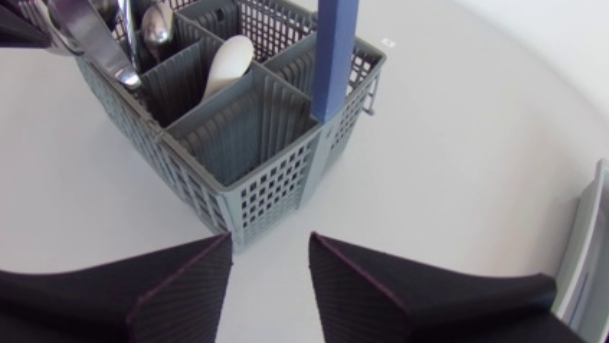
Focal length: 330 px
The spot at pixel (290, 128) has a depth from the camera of 0.209 m.
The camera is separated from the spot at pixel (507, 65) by 0.452 m.
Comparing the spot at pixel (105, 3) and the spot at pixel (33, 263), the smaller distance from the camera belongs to the spot at pixel (105, 3).
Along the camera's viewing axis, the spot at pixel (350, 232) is 0.272 m out.
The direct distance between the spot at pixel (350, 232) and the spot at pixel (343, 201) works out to 0.030 m.
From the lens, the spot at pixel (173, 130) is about 0.173 m away.
